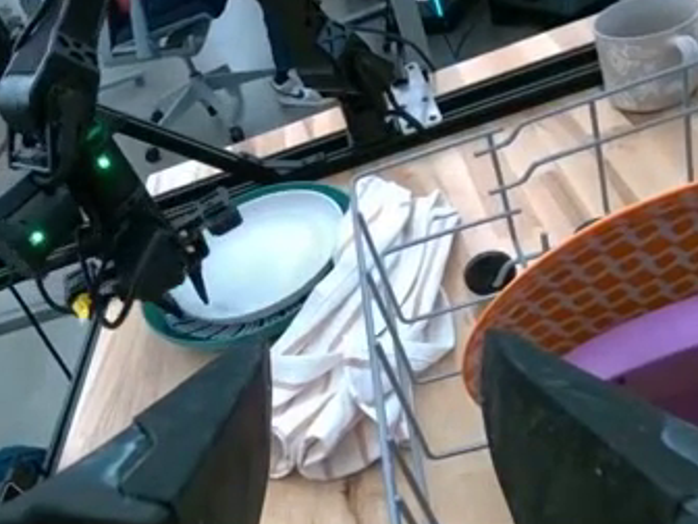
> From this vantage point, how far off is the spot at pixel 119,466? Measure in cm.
6.4cm
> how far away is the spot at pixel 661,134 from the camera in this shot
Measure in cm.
70.4cm
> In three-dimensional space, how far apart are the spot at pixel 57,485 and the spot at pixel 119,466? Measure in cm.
0.6cm
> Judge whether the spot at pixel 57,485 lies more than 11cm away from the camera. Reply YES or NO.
NO
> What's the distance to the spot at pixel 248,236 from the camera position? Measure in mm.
742mm
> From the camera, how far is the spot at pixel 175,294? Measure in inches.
27.5in
